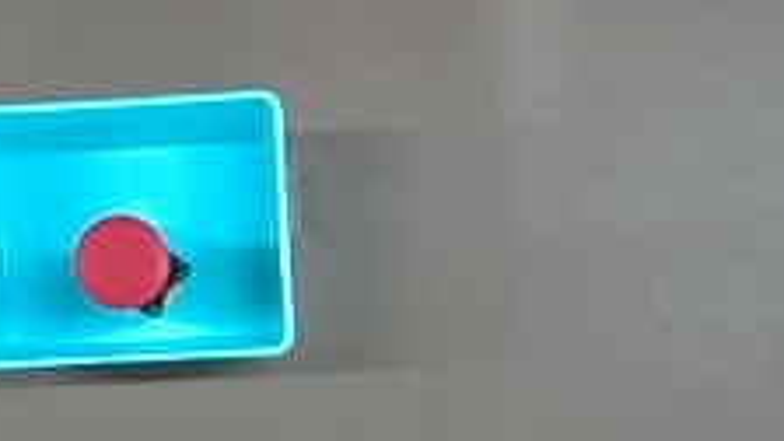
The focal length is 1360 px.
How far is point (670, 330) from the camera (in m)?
0.62
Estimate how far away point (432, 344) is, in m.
0.62
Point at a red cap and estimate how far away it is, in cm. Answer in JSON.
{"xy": [120, 264], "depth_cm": 54.4}
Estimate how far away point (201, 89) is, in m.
0.62
